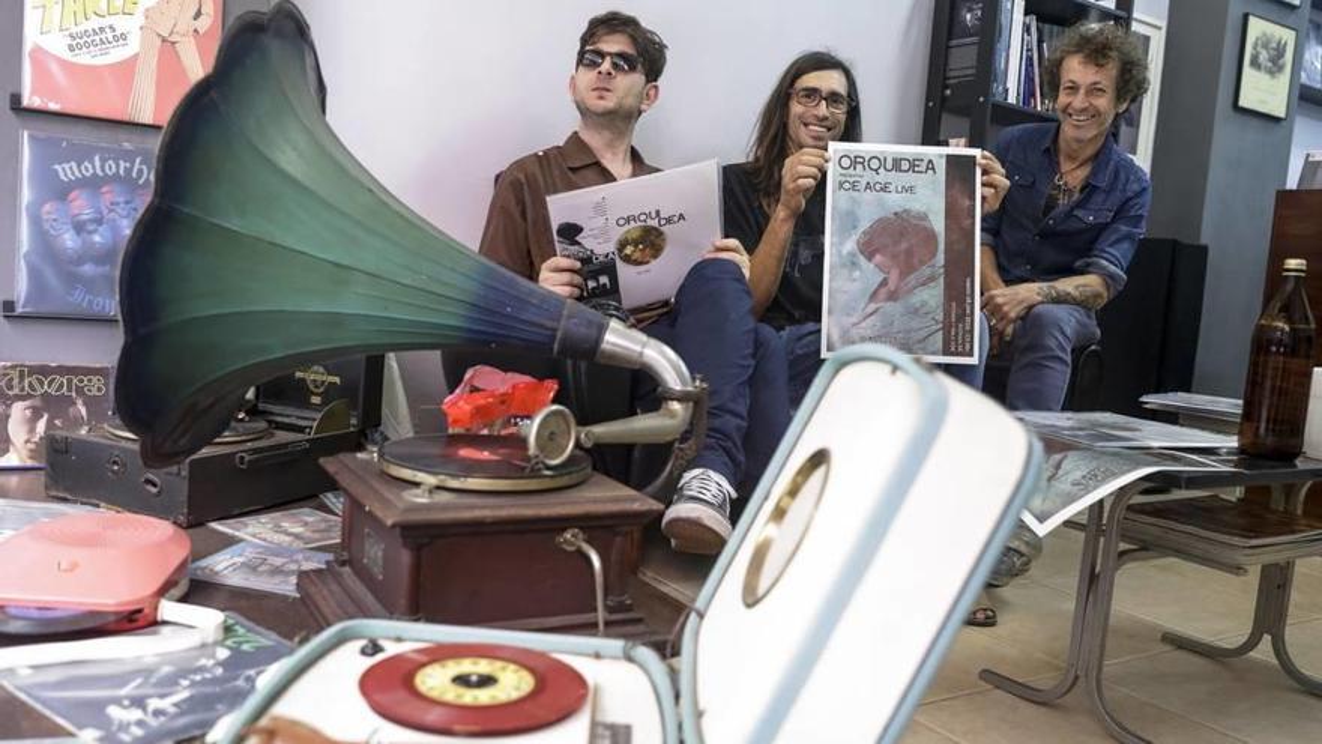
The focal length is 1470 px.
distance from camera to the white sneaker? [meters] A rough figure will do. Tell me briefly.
2.2 metres.

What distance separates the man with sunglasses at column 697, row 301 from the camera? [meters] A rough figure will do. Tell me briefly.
2.4 metres.

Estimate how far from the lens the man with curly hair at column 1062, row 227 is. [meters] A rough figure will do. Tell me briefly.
Maybe 3.1 metres.

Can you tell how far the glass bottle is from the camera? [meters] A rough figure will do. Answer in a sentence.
I'd estimate 2.1 metres.

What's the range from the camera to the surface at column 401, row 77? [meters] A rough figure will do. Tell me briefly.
Estimated at 2.7 metres.

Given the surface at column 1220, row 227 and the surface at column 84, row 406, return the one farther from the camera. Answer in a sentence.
The surface at column 1220, row 227 is further away.

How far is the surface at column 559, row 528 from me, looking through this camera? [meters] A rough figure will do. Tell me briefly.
About 1.5 metres from the camera.

